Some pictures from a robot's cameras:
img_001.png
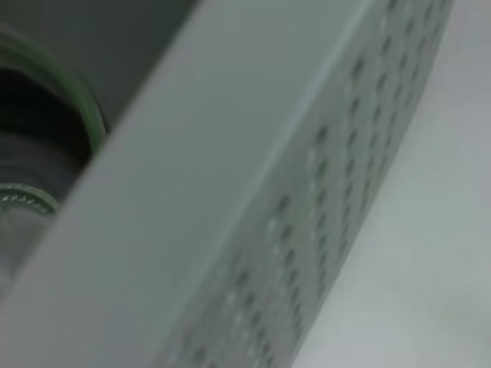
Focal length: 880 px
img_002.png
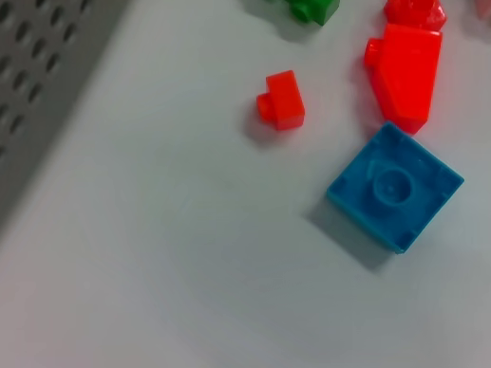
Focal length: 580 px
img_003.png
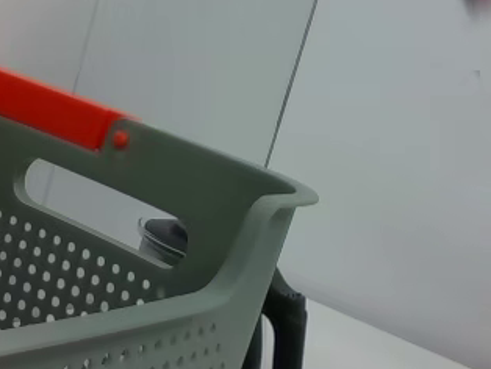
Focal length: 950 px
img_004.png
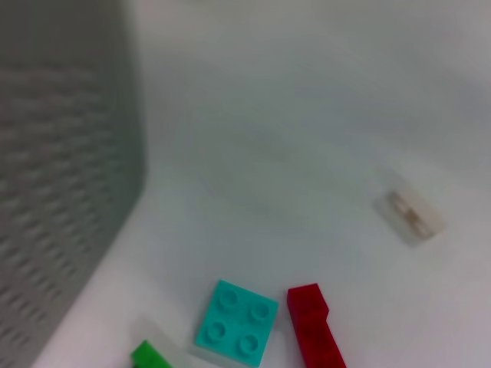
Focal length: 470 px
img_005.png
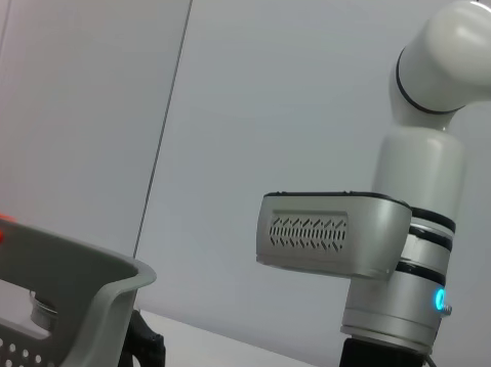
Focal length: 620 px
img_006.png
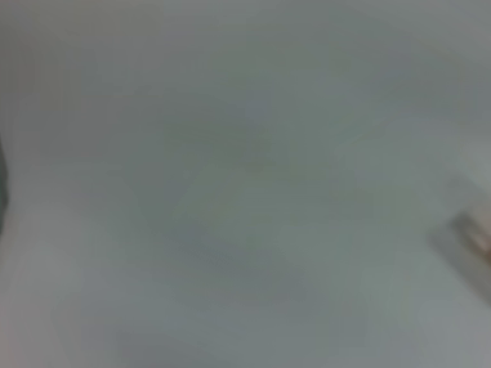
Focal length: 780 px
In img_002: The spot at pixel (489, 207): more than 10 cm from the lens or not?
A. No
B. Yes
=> B
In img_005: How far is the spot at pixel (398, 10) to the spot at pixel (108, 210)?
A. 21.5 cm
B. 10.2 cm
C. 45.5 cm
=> C
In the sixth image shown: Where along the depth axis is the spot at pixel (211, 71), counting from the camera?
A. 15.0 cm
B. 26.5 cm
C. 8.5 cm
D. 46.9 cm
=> B
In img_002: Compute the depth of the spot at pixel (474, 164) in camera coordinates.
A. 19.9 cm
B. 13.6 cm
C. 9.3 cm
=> A
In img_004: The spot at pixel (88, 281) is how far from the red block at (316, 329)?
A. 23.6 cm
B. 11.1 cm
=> B
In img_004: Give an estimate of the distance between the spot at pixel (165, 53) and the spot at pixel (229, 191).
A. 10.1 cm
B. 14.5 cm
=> A
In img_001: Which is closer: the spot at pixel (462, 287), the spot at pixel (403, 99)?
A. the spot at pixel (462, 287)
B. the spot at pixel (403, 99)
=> B
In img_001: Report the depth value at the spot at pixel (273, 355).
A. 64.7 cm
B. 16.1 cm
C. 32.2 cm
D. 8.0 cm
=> B
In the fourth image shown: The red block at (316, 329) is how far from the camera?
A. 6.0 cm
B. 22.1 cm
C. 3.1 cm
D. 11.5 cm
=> B
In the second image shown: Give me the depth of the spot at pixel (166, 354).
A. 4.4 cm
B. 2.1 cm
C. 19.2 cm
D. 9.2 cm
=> C
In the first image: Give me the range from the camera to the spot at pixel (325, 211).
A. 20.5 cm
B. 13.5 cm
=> B
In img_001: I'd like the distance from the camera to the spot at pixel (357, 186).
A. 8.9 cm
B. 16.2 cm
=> B
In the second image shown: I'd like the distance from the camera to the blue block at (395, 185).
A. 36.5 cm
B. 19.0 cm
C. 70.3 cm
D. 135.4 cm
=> B
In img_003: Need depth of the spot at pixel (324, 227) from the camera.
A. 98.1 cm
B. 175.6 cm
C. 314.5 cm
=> A
